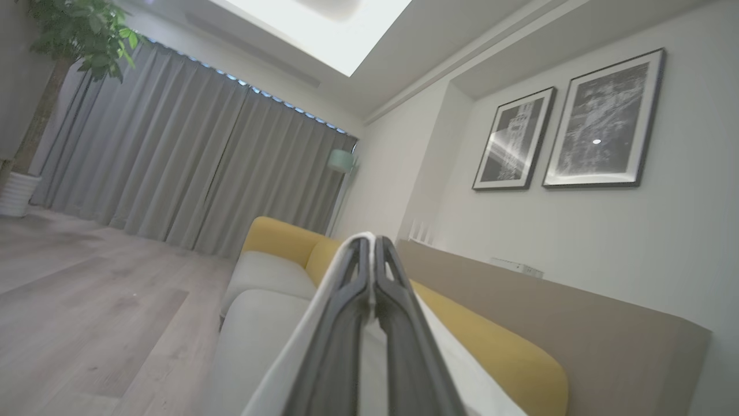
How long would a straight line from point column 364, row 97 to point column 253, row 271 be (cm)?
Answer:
Close to 247.6 centimeters.
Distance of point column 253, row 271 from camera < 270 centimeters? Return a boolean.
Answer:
true
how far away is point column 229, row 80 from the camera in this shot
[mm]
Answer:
It's roughly 3396 millimeters from the lens.
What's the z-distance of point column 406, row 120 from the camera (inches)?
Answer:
108.3 inches or so.
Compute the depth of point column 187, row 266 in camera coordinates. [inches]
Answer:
Point column 187, row 266 sits about 103.5 inches away.
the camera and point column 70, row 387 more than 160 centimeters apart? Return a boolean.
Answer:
false
